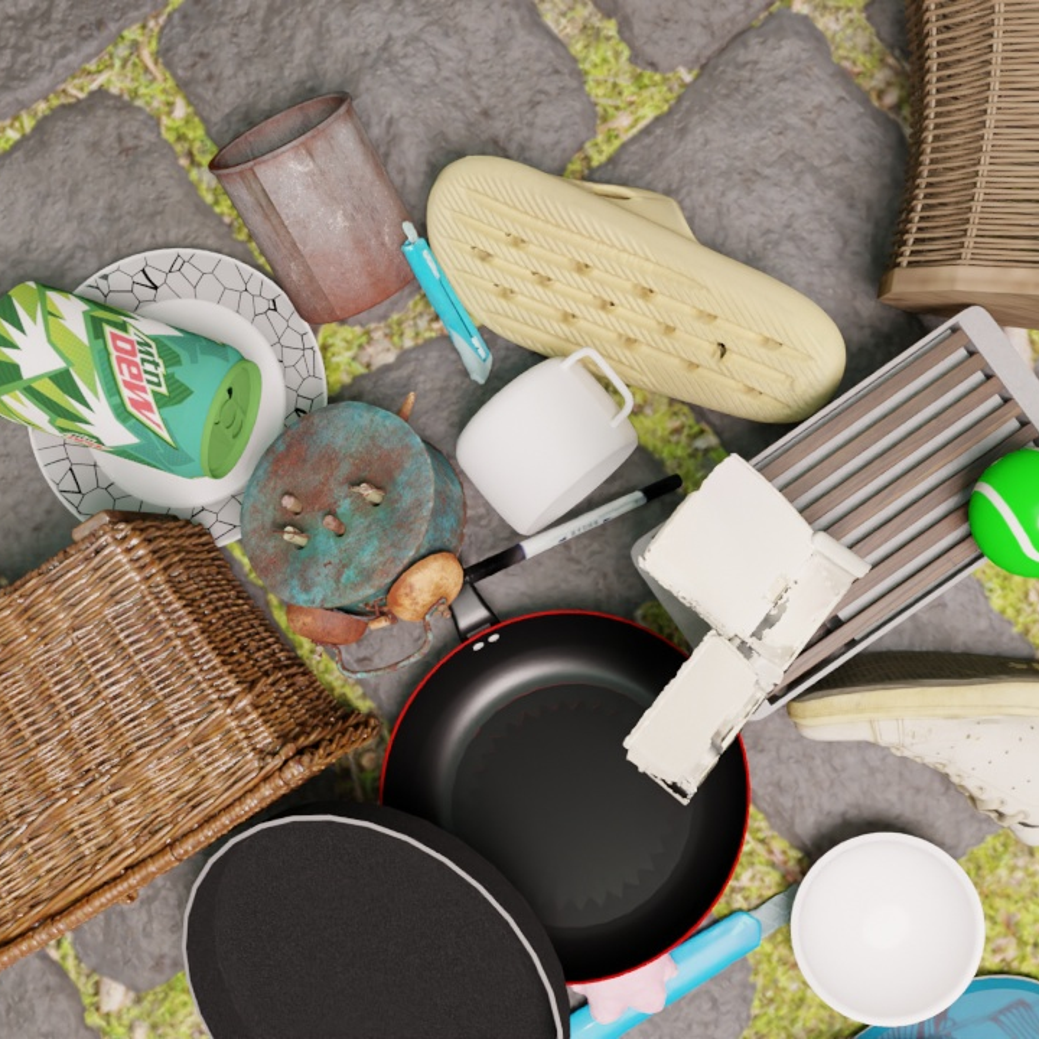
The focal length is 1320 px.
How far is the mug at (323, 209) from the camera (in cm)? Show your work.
Opposite edges: (269, 118), (380, 303)
Real size across the view: about 12.8 cm
Size in the image = sqrt((380 - 269)^2 + (303 - 118)^2) = 216 px
Depth = focal length * real size / size in the image = 1320 * 12.8 / 216 = 78.2 cm
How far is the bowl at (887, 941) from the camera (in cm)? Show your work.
Opposite edges: (790, 929), (985, 929)
Real size across the view: about 11.5 cm
Size in the image = 985 - 790 = 195 px
Depth = focal length * real size / size in the image = 1320 * 11.5 / 195 = 77.8 cm
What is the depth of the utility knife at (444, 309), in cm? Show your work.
Opposite edges: (403, 222), (487, 377)
Real size across the view: about 10.4 cm
Size in the image = sqrt((487 - 403)^2 + (377 - 222)^2) = 176 px
Depth = focal length * real size / size in the image = 1320 * 10.4 / 176 = 78.0 cm
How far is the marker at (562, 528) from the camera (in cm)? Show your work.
Opposite edges: (464, 576), (682, 478)
Real size across the view: about 14.2 cm
Size in the image = sqrt((682 - 464)^2 + (576 - 478)^2) = 239 px
Depth = focal length * real size / size in the image = 1320 * 14.2 / 239 = 78.4 cm
